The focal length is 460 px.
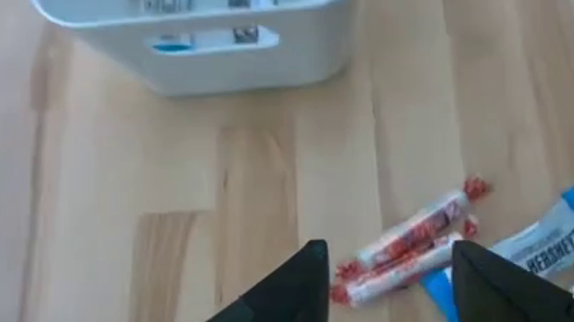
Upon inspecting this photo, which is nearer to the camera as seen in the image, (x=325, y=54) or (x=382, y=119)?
(x=325, y=54)

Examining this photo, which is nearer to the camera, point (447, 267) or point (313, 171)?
point (447, 267)

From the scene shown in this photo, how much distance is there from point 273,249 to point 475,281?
16.0cm

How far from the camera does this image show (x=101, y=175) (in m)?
0.263

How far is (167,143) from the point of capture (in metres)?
0.263

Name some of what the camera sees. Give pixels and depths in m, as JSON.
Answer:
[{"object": "slim pinkish-white wrapped stick candies", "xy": [406, 245], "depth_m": 0.218}]

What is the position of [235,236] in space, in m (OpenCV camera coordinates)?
(-0.026, 0.039, 0.242)

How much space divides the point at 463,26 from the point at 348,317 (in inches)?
6.90

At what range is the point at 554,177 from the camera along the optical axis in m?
0.224

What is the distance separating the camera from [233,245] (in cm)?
24.0

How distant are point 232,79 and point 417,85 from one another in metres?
0.101

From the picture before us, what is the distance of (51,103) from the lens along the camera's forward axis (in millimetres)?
281

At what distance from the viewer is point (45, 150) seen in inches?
10.74

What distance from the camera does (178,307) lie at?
235mm

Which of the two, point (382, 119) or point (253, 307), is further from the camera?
point (382, 119)

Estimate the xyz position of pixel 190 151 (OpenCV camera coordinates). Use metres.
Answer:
(-0.052, -0.005, 0.260)

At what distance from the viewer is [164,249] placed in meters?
0.246

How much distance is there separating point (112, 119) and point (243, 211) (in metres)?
0.094
